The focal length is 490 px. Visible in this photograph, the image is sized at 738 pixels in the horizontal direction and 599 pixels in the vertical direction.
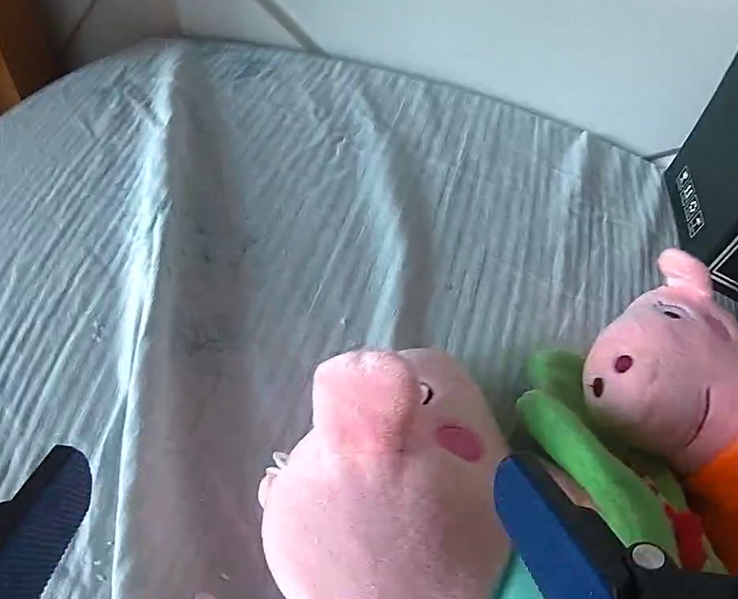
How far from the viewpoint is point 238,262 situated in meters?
0.255

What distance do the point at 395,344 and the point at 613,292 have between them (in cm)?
14.8

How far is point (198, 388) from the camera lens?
8.44 inches

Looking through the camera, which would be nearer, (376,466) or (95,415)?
(376,466)

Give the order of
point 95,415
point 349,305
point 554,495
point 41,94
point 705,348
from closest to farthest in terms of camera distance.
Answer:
point 554,495, point 705,348, point 95,415, point 349,305, point 41,94

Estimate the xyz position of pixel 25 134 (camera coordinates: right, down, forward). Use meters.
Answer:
(-0.258, -0.132, 0.293)

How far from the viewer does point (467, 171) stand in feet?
1.029

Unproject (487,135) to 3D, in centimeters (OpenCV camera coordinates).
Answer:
(9.0, -11.9, 33.8)

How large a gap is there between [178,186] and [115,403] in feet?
0.451

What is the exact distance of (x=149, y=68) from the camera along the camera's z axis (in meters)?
0.344

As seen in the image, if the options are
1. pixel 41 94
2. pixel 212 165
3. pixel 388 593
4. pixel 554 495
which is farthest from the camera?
pixel 41 94

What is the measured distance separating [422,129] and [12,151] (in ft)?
1.001

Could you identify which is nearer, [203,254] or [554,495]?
[554,495]

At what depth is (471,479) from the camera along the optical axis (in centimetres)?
12.9

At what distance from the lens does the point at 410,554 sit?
117 mm

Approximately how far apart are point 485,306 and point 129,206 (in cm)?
21.4

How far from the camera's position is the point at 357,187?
29.4 centimetres

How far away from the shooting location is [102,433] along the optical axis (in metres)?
0.197

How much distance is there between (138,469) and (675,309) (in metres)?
0.237

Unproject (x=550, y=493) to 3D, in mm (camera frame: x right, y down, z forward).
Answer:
(39, 40, 93)

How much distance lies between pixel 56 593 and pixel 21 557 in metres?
0.144

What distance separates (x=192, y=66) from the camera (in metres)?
0.346

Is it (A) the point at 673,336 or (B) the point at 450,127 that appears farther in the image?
(B) the point at 450,127
